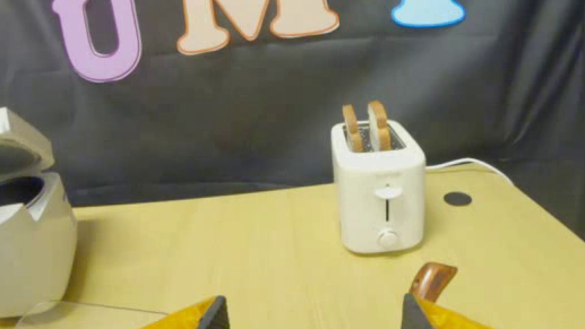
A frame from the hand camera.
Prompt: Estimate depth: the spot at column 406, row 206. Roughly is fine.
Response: 47 cm

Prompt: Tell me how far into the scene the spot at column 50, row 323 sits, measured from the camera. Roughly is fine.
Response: 39 cm

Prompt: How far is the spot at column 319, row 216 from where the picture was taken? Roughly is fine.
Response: 63 cm

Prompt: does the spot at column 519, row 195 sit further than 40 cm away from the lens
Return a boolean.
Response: true

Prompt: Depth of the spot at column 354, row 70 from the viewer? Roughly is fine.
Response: 76 cm

